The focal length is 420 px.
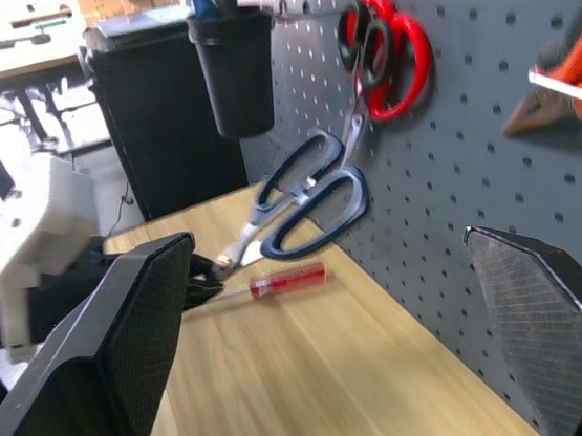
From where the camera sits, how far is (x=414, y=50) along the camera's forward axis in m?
0.262

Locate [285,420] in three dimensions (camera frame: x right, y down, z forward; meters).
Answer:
(-0.004, 0.164, 0.336)

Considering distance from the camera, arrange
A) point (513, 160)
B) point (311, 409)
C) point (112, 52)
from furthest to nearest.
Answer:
1. point (112, 52)
2. point (311, 409)
3. point (513, 160)

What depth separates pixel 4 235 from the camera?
0.597 ft

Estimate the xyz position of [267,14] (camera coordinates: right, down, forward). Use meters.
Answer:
(-0.020, -0.181, 0.362)

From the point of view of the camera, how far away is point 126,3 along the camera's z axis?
45.10 inches

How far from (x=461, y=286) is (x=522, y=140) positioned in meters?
0.133

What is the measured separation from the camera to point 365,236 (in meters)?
0.429

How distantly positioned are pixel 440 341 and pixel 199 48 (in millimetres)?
338

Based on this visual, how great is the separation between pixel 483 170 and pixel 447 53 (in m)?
0.075

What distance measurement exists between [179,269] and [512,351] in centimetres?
7.6

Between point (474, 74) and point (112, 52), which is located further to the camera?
point (112, 52)

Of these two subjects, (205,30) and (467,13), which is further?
(205,30)

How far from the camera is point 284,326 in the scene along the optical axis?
0.415 m

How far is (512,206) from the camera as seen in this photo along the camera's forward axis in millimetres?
248

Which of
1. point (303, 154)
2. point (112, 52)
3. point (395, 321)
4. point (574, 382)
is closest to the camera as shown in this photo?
point (574, 382)

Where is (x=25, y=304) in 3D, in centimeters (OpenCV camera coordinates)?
(-12.7, 4.1, 19.5)

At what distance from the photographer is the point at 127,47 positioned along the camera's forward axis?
0.739 meters

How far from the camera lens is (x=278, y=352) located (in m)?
0.391

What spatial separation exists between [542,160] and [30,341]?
28.1 centimetres

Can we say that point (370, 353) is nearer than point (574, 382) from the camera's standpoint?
No

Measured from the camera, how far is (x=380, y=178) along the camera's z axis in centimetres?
36.6
